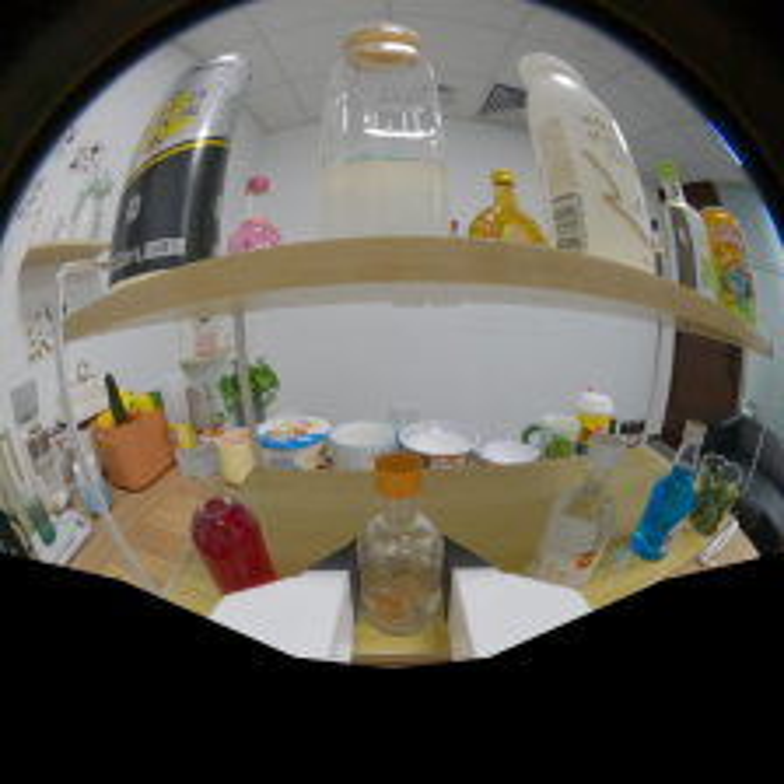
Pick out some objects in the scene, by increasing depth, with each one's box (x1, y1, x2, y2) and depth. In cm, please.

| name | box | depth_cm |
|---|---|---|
| clear glass bottle | [528, 434, 626, 588] | 11.4 |
| red liquid bottle | [189, 462, 276, 595] | 11.5 |
| small yellow bottle | [469, 168, 546, 245] | 17.6 |
| small pink bottle | [228, 175, 284, 256] | 17.7 |
| white bottle | [161, 374, 189, 424] | 51.1 |
| white bowl | [329, 420, 396, 469] | 55.7 |
| white bowl | [476, 441, 539, 466] | 57.2 |
| clear glass bottle | [196, 318, 217, 357] | 117.3 |
| green potted plant | [217, 357, 280, 427] | 125.4 |

